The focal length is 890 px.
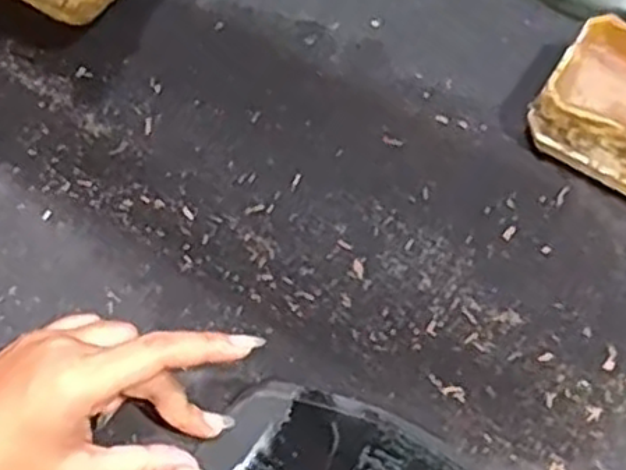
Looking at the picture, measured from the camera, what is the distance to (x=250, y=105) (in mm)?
502

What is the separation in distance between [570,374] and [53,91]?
327 millimetres

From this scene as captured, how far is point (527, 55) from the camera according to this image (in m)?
0.500

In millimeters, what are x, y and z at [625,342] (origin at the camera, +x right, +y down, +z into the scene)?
(159, 56, 467)

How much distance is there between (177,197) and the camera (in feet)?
1.602

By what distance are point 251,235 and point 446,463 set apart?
0.521ft

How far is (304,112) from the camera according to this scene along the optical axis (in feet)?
1.627

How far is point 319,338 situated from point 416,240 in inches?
3.44

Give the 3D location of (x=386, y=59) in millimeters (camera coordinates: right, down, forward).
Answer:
(39, -95, 495)

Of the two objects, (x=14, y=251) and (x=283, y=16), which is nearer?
(x=14, y=251)

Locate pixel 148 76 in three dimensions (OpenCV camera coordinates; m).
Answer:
(-0.095, -0.091, 0.513)

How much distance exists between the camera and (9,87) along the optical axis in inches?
20.07

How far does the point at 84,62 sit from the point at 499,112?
0.237 metres

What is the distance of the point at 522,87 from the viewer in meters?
0.494

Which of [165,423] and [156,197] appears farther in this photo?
[156,197]

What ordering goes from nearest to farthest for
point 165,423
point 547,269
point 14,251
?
point 165,423 < point 14,251 < point 547,269

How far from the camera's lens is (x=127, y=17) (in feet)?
1.677

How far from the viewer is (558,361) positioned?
46.5cm

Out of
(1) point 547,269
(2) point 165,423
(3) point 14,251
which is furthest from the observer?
(1) point 547,269

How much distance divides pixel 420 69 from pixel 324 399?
0.192m

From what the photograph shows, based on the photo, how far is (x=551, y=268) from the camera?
47.7 centimetres

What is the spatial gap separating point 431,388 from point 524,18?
214mm

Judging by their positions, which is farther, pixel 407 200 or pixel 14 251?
pixel 407 200
